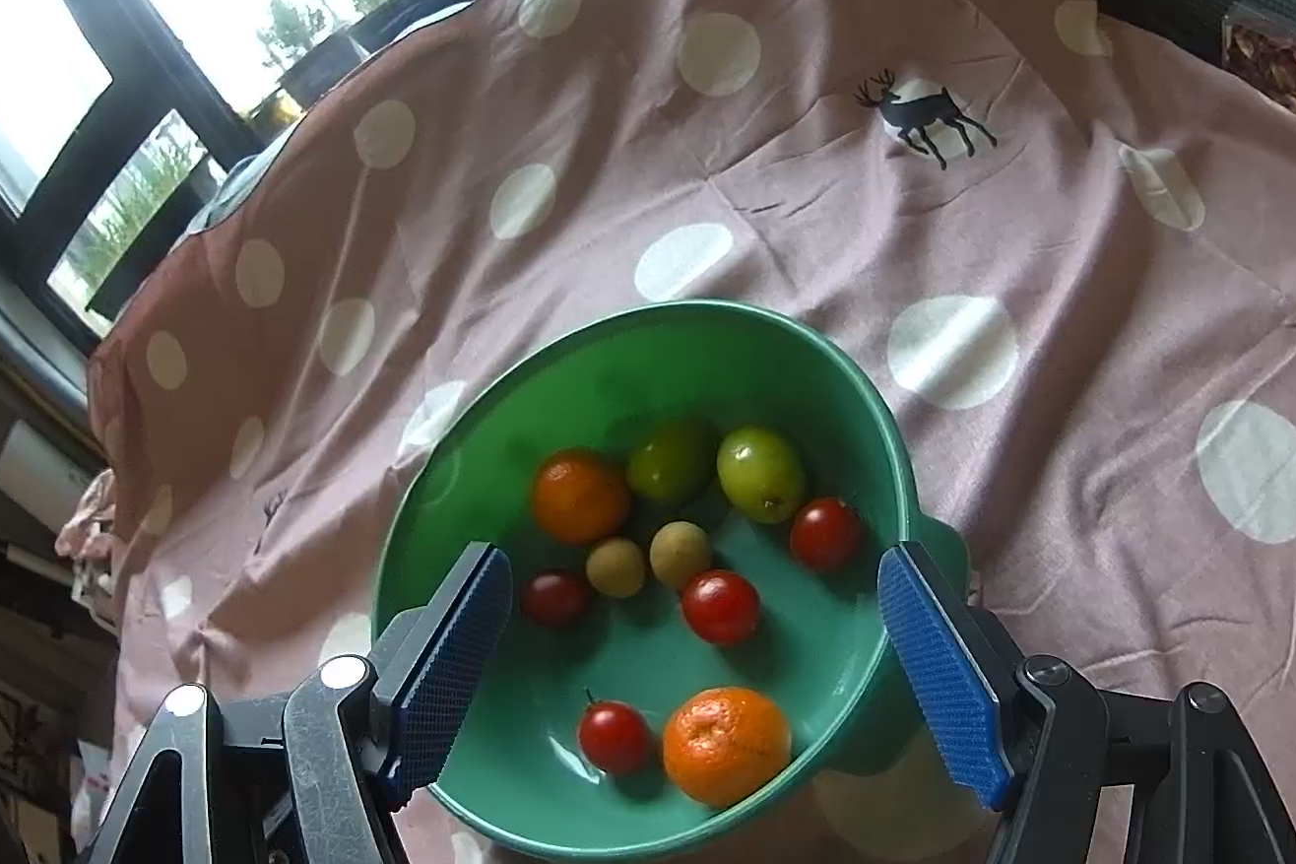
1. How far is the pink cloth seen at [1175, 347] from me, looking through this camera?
22.4 cm
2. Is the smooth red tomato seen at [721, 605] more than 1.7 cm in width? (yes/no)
Yes
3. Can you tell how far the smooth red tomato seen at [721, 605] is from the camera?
21.4 cm
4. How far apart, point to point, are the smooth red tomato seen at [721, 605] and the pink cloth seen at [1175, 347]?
24.0 cm
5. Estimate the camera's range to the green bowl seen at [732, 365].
24.7 cm
